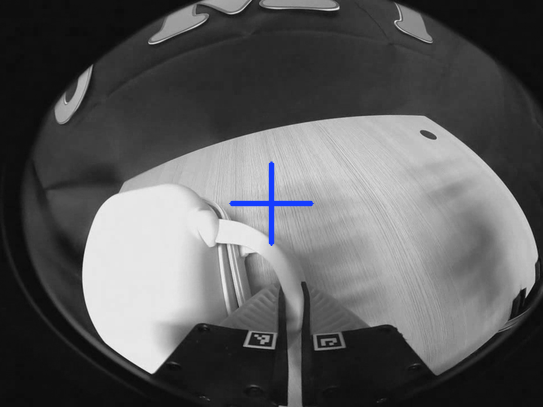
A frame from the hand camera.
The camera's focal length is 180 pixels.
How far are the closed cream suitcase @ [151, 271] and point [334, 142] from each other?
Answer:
roughly 42 centimeters
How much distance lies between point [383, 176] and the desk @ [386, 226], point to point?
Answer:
It comes to 12 centimeters.
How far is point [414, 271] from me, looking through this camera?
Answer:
About 17 centimeters.
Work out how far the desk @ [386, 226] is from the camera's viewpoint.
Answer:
That's 23 centimeters.
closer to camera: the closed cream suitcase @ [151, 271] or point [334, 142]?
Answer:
It looks like the closed cream suitcase @ [151, 271] is nearer.
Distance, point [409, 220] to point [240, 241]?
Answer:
Just about 26 centimeters.
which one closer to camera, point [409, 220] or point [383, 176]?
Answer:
It's point [409, 220].
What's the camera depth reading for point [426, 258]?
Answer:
Depth: 18 centimeters.
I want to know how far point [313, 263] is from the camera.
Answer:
Approximately 22 centimeters.
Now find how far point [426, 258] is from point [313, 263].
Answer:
My estimate is 17 centimeters.
